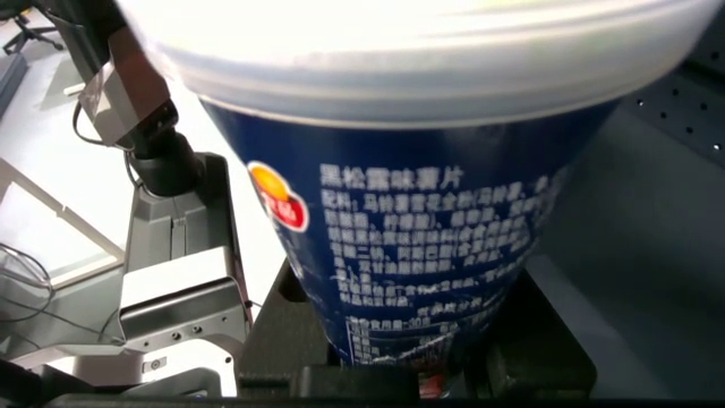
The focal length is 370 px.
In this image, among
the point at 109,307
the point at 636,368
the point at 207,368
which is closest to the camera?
the point at 636,368

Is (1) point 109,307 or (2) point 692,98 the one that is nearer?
(2) point 692,98

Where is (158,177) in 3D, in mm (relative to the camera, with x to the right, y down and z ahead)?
(-285, -36, 522)

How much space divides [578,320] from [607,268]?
0.050 m

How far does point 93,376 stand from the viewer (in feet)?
1.229

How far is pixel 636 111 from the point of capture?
1.144ft

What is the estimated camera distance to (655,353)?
0.234 metres

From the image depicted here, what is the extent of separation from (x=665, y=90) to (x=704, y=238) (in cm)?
13.9

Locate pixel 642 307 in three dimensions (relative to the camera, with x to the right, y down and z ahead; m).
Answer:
(0.194, 0.072, 0.252)

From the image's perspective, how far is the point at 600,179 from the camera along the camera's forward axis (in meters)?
0.315

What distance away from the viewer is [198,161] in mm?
564

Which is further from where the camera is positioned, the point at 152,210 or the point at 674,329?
the point at 152,210

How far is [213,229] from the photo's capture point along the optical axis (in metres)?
0.513

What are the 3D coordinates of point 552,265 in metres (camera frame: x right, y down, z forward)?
(0.148, 0.048, 0.283)

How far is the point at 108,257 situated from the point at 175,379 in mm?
1383

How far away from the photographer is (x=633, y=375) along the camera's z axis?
0.229 m

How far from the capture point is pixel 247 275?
499mm

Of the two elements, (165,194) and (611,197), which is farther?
(165,194)

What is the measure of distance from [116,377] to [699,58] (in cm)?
61.7

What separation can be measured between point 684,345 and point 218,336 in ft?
1.401

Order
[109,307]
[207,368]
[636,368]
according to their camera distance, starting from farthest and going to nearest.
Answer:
[109,307], [207,368], [636,368]

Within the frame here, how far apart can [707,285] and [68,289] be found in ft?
6.076

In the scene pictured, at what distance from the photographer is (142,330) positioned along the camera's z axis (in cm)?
44.4
